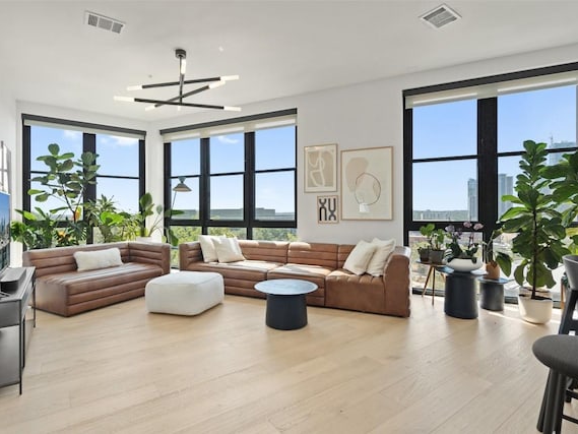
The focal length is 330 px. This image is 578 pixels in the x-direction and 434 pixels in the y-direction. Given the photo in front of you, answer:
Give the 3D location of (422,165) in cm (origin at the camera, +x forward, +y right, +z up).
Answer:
(476, 186, 73)

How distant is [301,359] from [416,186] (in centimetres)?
313

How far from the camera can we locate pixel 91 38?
11.4 feet

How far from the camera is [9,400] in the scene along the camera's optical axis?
6.59 ft

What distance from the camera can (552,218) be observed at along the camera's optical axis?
369 cm

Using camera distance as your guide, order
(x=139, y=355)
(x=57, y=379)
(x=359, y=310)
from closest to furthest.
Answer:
(x=57, y=379) < (x=139, y=355) < (x=359, y=310)

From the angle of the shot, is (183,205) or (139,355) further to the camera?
(183,205)

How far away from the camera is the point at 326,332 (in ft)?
10.8

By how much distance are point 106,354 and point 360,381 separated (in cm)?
205

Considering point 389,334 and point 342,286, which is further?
point 342,286

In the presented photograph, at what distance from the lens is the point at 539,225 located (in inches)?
139

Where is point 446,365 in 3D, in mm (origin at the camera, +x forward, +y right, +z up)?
(2602, 1202, -1137)

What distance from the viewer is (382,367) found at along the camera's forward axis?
256cm

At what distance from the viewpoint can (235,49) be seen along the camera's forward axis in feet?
12.4

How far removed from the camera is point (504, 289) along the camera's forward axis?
4.32 metres

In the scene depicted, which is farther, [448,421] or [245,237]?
[245,237]

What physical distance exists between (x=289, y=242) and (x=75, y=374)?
3331 millimetres

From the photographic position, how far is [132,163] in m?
6.78

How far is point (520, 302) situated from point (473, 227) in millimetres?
935

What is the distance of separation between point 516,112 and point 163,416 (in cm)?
491

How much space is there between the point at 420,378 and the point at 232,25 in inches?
139

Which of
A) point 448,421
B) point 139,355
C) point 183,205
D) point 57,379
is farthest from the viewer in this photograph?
point 183,205

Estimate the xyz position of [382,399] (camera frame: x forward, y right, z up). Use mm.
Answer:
(2111, 582, -1146)
